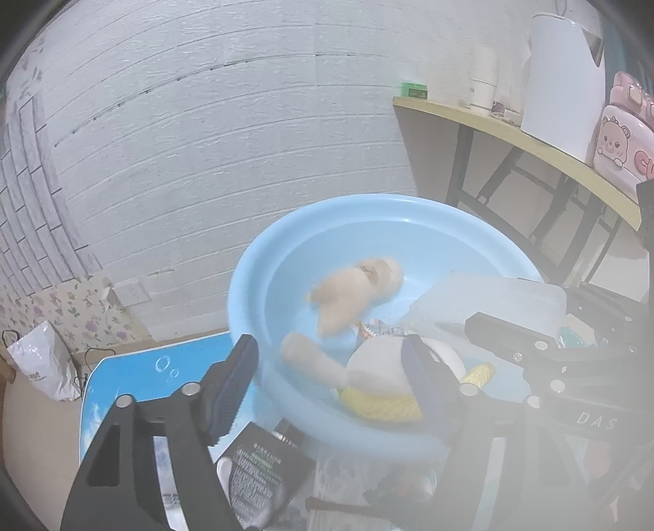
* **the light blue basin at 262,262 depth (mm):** 200
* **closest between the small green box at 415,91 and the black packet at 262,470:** black packet
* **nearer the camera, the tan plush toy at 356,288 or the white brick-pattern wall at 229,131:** tan plush toy
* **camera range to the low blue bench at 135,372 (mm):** 207
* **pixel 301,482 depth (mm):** 125
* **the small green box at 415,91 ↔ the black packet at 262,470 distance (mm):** 694
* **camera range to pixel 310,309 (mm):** 242
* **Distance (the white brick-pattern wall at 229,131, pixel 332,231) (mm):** 394
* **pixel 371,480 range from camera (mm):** 118
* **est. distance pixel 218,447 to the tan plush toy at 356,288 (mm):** 188
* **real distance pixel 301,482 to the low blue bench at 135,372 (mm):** 220
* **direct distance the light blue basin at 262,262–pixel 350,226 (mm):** 111
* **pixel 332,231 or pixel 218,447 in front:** pixel 218,447
